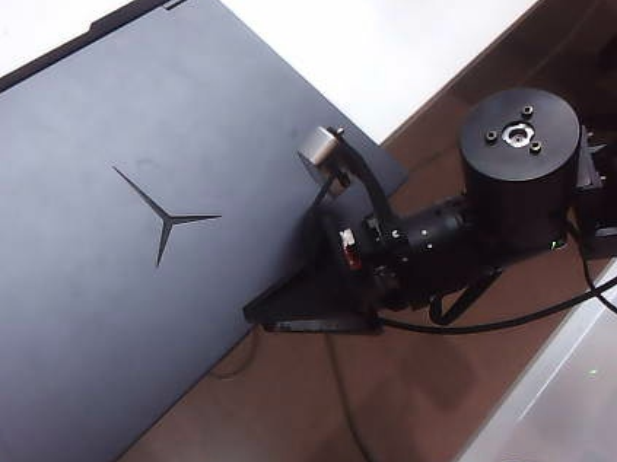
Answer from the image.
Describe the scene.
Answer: A large flat grey panel with a dark three-pointed mark, which looks like a laptop lid, fills the left side. A black robotic arm with a gripper reaches in from the right, with a black cable running beside it. Below them is a brownish surface, with white areas at the top and pale ones at the lower right.
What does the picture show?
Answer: A black robotic arm and gripper at the edge of a flat grey panel that looks like a closed laptop.
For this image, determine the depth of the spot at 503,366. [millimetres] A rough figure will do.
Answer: ~1367 millimetres.
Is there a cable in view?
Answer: Yes, a black cable.
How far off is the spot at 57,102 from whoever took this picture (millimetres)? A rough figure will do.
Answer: ~489 millimetres.
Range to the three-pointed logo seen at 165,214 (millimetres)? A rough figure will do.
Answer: ~472 millimetres.
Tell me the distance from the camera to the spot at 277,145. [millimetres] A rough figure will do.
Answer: ~527 millimetres.
